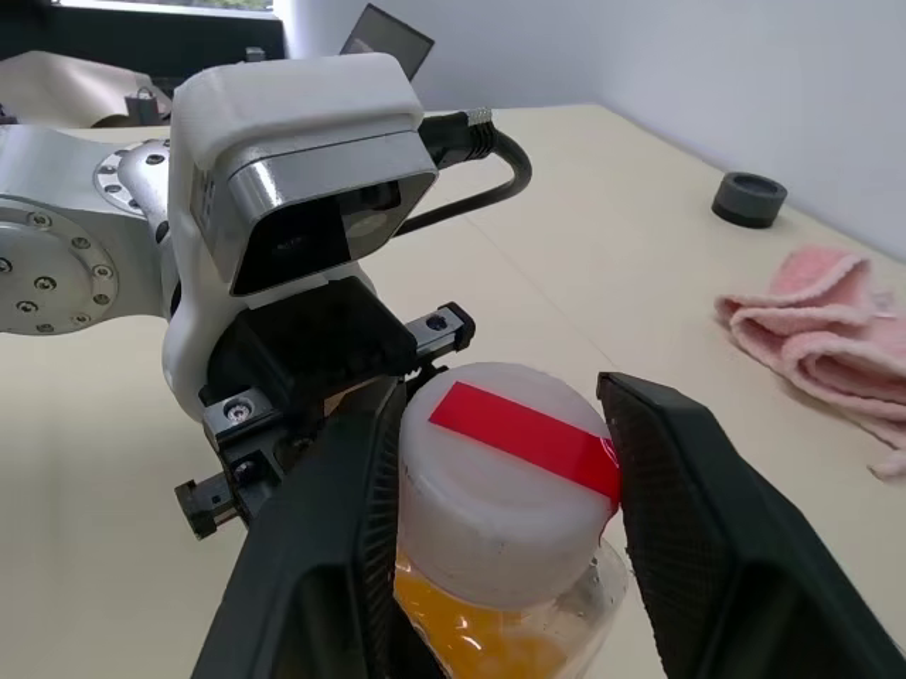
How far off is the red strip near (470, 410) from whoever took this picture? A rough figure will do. 10 cm
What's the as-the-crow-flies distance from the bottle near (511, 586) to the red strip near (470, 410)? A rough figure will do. 3 cm
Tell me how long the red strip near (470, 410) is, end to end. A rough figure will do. 3 cm
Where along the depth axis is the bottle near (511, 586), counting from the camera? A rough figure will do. 9 cm
